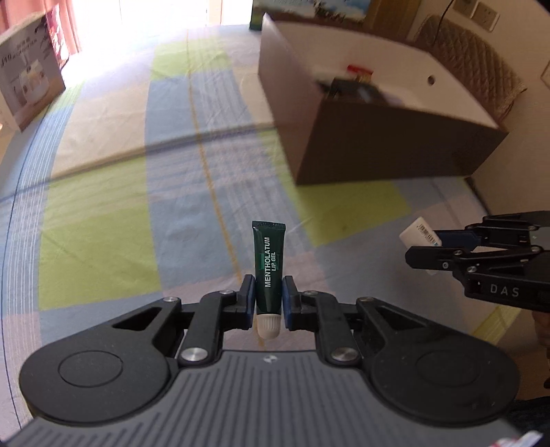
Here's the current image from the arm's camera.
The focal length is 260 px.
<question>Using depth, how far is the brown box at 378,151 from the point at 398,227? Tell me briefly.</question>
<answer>It's about 9.0 cm.</answer>
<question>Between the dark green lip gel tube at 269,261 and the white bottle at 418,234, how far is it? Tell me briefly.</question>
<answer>14.3 cm</answer>
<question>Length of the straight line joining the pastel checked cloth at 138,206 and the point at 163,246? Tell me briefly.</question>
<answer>Roughly 5.7 cm.</answer>
